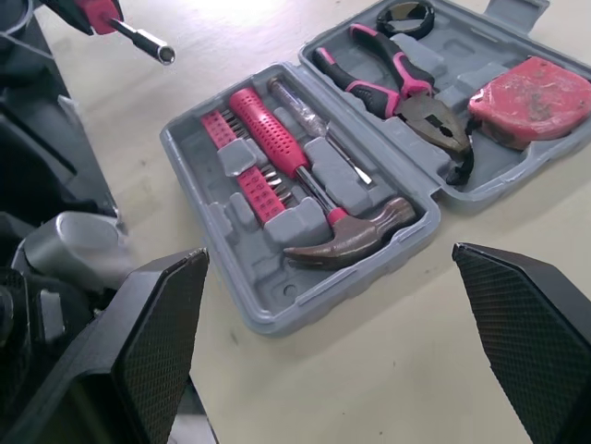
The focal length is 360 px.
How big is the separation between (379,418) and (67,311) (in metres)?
0.256

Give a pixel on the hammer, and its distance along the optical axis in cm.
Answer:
(346, 239), 19.6 cm

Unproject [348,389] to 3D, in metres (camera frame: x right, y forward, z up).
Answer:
(0.026, 0.175, -0.080)

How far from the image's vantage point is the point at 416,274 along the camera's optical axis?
0.197m

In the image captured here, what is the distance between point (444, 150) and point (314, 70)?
124 mm

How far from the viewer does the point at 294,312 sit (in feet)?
0.588

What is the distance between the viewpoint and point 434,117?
0.228 meters

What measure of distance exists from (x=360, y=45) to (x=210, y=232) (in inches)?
7.82

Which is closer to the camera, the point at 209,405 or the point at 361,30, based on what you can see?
the point at 209,405

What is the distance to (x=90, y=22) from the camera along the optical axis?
0.781ft

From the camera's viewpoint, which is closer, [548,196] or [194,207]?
[548,196]

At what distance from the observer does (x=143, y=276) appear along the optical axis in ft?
0.248

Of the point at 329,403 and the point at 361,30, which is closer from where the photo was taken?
the point at 329,403

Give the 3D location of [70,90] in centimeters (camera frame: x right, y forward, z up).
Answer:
(-25.4, 40.7, 15.0)

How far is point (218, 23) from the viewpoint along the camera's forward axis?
0.405m

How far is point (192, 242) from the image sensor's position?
0.815 feet

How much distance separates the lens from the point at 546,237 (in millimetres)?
188

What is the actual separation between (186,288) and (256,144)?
19.0 cm
